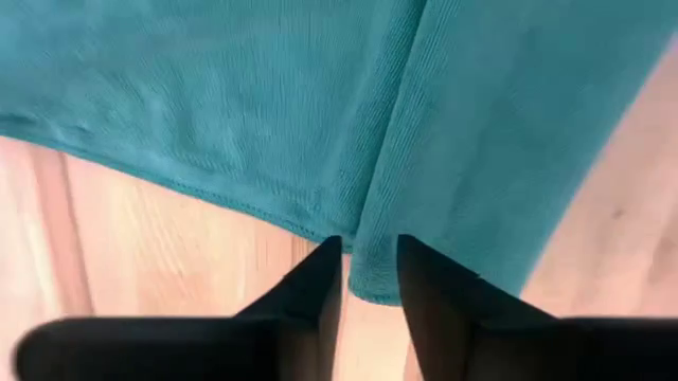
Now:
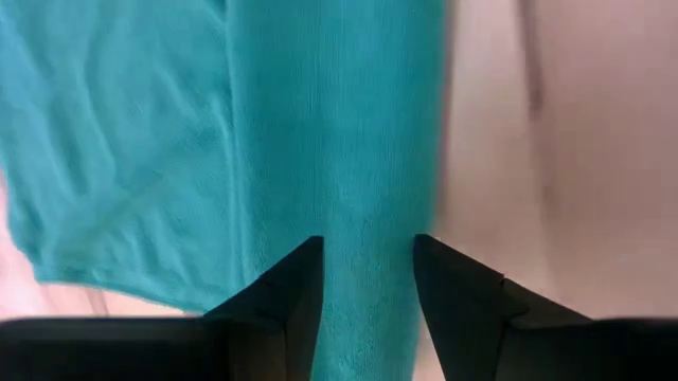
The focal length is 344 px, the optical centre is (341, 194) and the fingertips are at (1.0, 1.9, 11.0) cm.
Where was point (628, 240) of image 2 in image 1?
out of view
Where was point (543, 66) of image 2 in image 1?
out of view
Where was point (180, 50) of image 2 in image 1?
out of view
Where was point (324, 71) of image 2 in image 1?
out of view
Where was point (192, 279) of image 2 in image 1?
[245, 168]
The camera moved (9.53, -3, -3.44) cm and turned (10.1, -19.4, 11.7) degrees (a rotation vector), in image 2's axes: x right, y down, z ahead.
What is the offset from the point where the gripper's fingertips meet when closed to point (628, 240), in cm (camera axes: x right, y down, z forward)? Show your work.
Same point in image 1: out of view, so can't triangulate
Depth by eye: about 10.4 cm
Right of the camera = (x - centre x) * depth / focal length = (628 - 341) * 10.4 / 344 = 8.7 cm
Down from the camera = (y - centre y) * depth / focal length = (240 - 194) * 10.4 / 344 = 1.4 cm
Offset = (right, down, depth) - fingertips = (8.7, 1.4, 10.4) - (1.0, 1.9, 11.0) = (7.7, -0.5, -0.6) cm
Between the fingers? no
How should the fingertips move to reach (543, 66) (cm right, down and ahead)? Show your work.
Same point in image 1: out of view, so can't triangulate
Depth by eye: about 10.4 cm
Right of the camera = (x - centre x) * depth / focal length = (543 - 341) * 10.4 / 344 = 6.1 cm
Down from the camera = (y - centre y) * depth / focal length = (66 - 194) * 10.4 / 344 = -3.9 cm
Offset = (right, down, depth) - fingertips = (6.1, -3.9, 10.4) - (1.0, 1.9, 11.0) = (5.1, -5.8, -0.6) cm
Between the fingers? no
